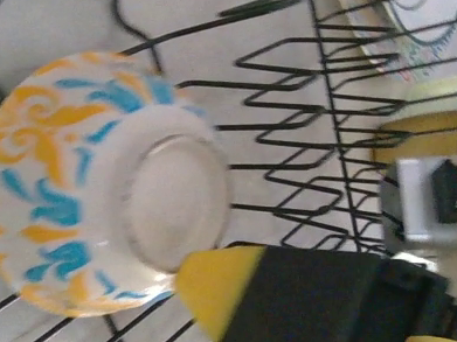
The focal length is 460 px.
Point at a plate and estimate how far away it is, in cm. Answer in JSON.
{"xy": [103, 182], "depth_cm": 15.9}
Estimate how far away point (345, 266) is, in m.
0.14
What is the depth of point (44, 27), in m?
0.22
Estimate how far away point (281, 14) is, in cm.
32.5
